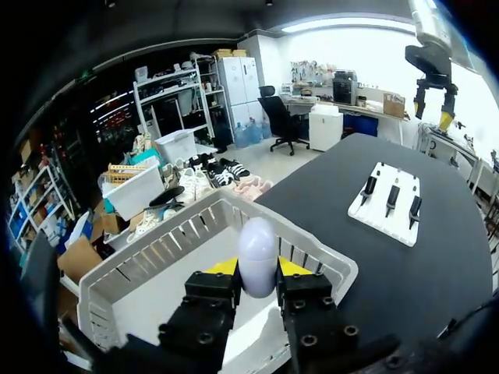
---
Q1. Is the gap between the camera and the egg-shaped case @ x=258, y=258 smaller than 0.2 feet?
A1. No

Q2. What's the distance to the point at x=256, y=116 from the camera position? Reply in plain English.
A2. 10.9 feet or so.

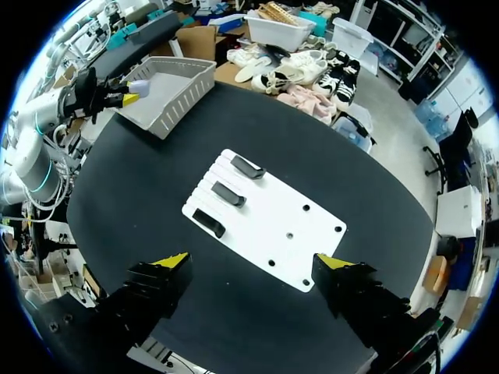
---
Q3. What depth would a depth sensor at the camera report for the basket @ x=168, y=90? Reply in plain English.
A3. Approximately 1.3 feet.

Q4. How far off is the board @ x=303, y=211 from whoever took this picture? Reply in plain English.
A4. 1.0 feet from the camera.

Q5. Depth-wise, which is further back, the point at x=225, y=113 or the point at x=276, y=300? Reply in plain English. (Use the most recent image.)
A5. I'd go with the point at x=225, y=113.

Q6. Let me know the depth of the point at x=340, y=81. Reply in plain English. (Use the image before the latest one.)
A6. About 6.6 feet.

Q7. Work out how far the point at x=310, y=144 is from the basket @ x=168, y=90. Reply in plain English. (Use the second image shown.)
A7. 1.5 feet

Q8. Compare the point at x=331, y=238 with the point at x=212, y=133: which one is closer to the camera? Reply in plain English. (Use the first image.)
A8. The point at x=331, y=238 is closer.

